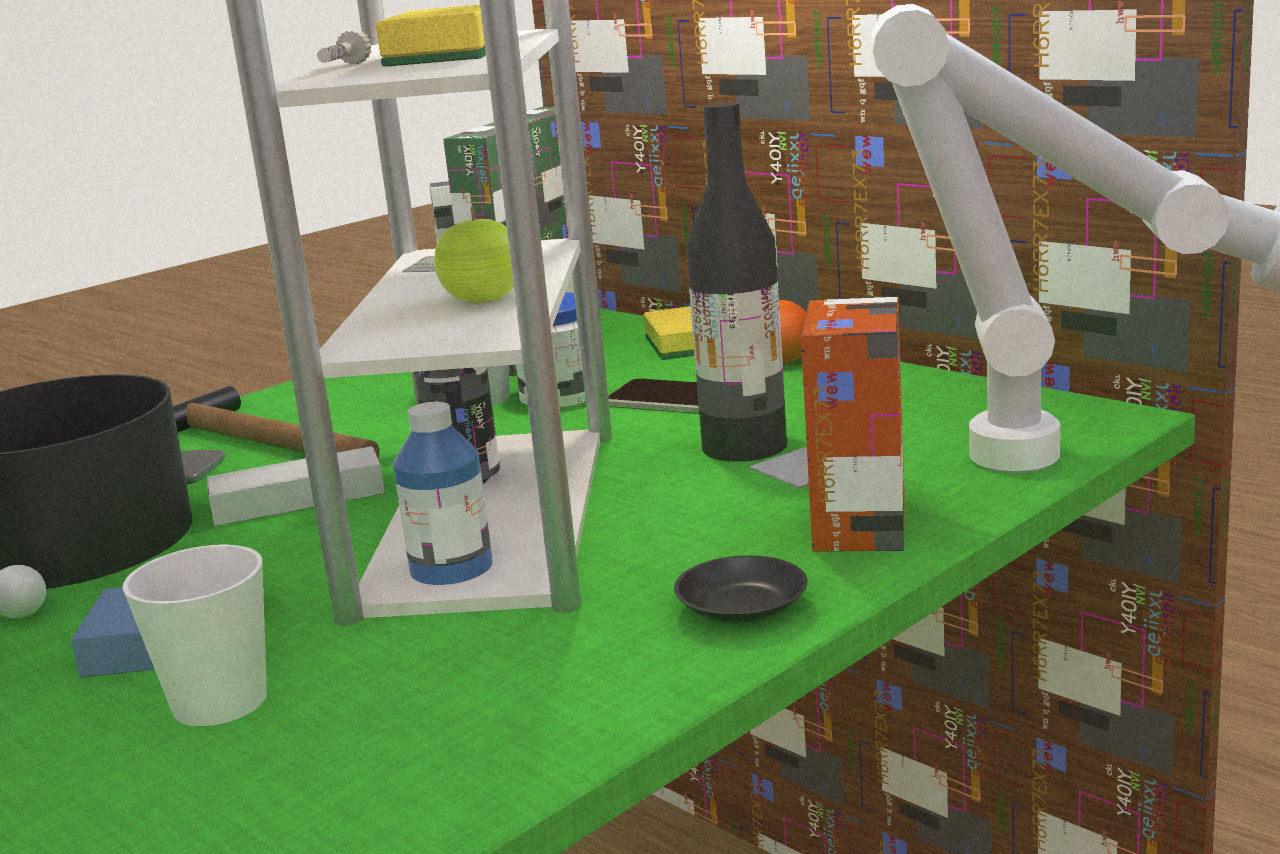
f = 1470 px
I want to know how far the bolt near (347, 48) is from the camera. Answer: 104.8 cm
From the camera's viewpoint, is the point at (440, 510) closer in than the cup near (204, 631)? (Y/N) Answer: N
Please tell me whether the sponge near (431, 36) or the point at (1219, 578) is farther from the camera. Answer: the point at (1219, 578)
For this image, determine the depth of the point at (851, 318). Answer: 106.3 cm
